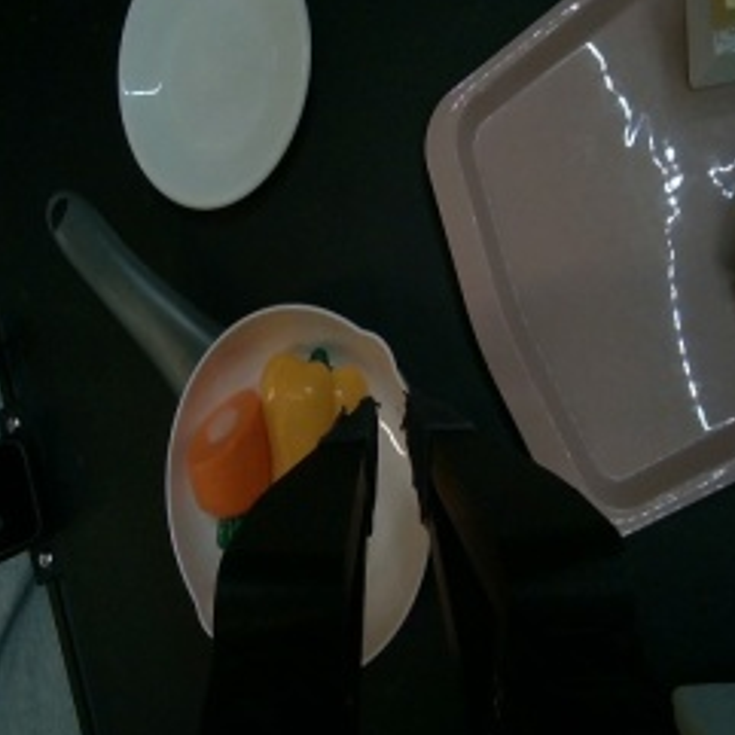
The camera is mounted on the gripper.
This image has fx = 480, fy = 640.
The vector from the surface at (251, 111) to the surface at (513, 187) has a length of 12.3 centimeters.
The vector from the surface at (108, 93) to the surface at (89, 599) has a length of 20.4 centimeters.
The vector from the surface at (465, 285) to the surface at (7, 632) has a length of 29.5 centimeters.
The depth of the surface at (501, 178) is 20.1 centimeters.
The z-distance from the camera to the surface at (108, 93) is 24.9 centimeters.
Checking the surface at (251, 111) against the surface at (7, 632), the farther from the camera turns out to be the surface at (7, 632).
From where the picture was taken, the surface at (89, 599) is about 25.9 centimeters away.
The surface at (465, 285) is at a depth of 20.1 centimeters.
